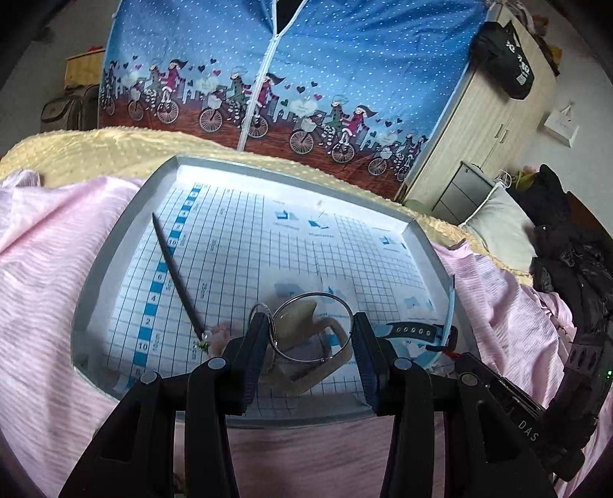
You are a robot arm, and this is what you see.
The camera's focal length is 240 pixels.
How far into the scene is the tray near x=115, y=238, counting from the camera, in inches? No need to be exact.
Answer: About 5in from the camera.
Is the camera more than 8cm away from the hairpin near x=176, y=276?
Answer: yes
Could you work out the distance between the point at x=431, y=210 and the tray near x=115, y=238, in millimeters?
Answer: It's about 1373mm.
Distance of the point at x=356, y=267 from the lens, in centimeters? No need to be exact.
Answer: I'd say 25cm.
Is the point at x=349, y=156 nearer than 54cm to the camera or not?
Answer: no
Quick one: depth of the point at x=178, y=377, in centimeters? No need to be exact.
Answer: It's 7cm away.
